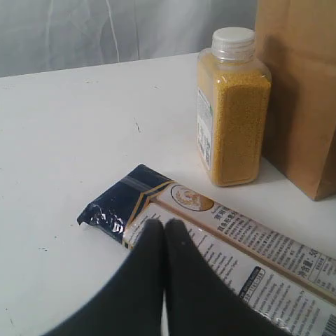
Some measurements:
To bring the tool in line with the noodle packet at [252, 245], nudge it right.
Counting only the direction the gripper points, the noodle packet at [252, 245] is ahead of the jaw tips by 0.13 meters.
